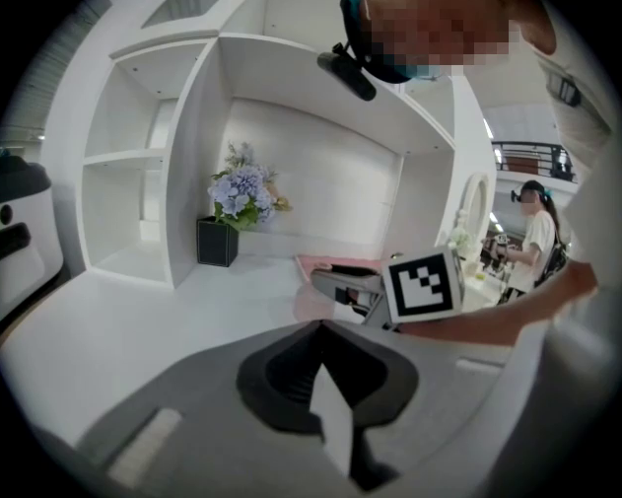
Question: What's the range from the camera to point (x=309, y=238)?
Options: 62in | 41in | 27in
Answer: 27in

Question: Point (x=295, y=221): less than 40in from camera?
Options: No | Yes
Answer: Yes

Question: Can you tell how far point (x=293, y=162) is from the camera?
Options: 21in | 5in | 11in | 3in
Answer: 21in

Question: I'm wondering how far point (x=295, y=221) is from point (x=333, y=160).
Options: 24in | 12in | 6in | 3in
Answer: 12in

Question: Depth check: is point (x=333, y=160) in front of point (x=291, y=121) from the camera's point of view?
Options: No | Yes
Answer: No

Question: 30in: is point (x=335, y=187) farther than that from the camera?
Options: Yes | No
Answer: No

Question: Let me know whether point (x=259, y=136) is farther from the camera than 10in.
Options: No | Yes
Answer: Yes

